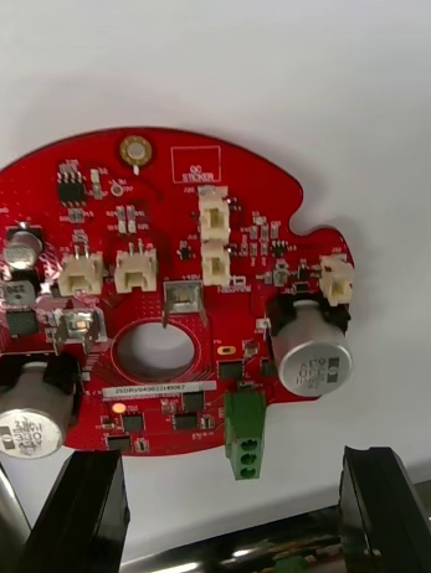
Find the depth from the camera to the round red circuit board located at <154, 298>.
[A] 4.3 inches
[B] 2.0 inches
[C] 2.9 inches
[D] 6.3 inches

[A]

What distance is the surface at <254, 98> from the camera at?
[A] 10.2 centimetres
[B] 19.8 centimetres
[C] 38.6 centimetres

[A]

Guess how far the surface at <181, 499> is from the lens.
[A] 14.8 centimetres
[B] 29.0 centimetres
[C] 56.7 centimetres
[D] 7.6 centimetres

[A]

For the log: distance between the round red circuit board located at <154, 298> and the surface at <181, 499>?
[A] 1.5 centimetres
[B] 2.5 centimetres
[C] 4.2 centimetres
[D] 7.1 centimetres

[D]

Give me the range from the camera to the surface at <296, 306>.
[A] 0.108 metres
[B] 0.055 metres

[A]

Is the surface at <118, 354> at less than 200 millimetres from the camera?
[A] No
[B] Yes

[B]

